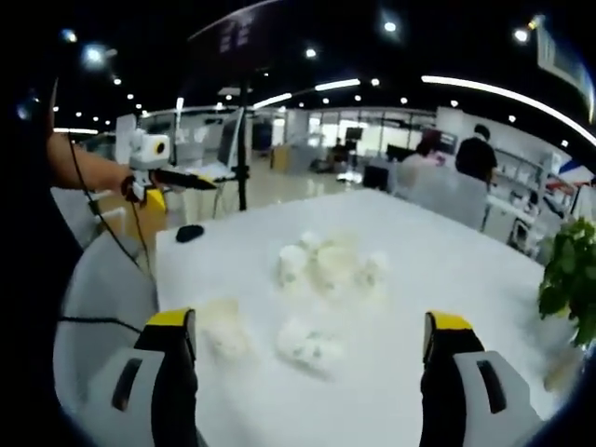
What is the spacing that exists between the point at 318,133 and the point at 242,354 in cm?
611.1

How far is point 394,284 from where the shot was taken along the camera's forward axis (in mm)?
411

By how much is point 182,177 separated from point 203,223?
33.0cm

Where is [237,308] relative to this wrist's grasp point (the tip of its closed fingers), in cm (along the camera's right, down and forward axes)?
(-10.4, 5.3, 10.5)

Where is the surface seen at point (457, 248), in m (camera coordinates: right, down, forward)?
(0.558, 0.081, 0.580)

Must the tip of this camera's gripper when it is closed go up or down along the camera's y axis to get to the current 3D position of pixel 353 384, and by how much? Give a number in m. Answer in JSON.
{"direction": "down", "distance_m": 0.164}

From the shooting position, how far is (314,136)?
5595 millimetres

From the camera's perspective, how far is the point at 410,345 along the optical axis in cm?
25.8

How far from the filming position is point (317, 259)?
0.356 m

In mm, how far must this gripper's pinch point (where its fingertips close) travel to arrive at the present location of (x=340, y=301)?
258

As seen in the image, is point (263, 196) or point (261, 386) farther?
point (263, 196)

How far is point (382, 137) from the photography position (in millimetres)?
5239

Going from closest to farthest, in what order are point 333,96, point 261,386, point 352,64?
point 261,386 → point 352,64 → point 333,96

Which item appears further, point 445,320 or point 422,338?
point 422,338

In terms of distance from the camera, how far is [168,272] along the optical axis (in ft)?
1.257

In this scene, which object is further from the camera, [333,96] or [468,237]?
[333,96]

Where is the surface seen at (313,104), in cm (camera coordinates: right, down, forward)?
(16.7, -374.7, 526.8)

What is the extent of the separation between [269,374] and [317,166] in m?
6.045

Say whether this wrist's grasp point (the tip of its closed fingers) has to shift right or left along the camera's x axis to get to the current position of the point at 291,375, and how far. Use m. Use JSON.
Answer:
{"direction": "left", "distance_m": 0.034}

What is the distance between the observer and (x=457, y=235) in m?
0.683

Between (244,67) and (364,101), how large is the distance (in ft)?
19.251

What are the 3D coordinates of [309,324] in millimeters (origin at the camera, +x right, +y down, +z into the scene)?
(3, 167, 309)

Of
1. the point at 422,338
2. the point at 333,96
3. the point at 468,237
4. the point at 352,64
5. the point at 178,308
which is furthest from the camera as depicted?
the point at 333,96

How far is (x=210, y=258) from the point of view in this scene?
1.506 feet

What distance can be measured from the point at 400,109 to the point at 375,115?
82.5cm

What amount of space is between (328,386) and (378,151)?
6.184 metres

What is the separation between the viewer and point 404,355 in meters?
0.242
